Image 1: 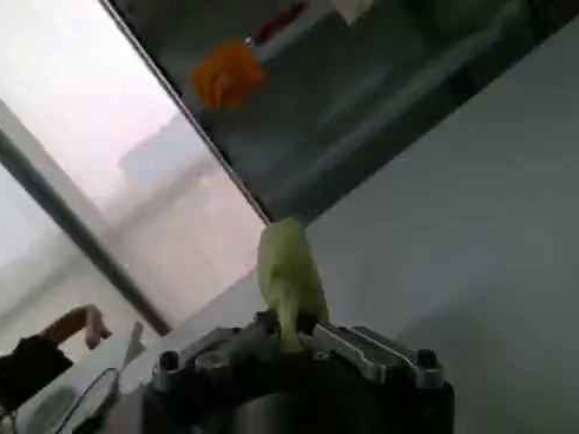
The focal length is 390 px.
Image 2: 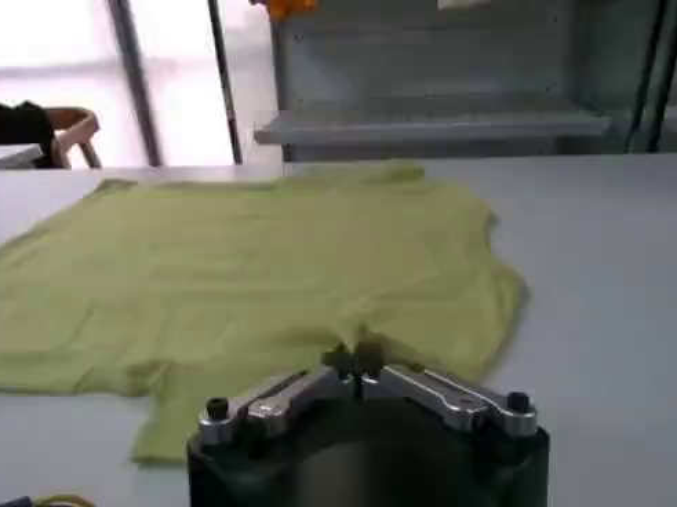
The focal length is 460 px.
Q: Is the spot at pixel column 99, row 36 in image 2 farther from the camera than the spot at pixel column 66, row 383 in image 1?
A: Yes.
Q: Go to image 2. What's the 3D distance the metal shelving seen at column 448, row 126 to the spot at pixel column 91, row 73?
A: 1.58 m.
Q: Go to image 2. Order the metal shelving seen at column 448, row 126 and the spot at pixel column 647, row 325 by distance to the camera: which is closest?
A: The spot at pixel column 647, row 325.
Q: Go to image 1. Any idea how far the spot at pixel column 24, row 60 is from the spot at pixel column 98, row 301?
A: 1.05 m.
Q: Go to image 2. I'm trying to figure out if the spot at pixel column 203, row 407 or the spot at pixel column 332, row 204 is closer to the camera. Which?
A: The spot at pixel column 203, row 407.
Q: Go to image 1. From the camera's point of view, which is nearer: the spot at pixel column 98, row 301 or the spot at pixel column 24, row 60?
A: The spot at pixel column 24, row 60.
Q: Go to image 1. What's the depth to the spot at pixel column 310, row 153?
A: 1.31 m.
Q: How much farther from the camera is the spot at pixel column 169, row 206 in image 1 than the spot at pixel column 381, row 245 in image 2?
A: 1.25 m.
